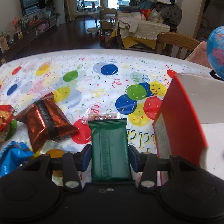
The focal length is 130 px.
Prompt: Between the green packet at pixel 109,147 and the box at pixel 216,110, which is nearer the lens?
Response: The green packet

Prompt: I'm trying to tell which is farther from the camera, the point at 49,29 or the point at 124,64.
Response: The point at 49,29

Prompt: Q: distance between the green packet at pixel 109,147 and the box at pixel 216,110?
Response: Roughly 0.218 m

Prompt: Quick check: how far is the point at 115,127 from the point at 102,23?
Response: Roughly 3.118 m

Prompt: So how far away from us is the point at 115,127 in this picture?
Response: Roughly 0.156 m

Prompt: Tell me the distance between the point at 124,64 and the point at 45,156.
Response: Roughly 0.317 m

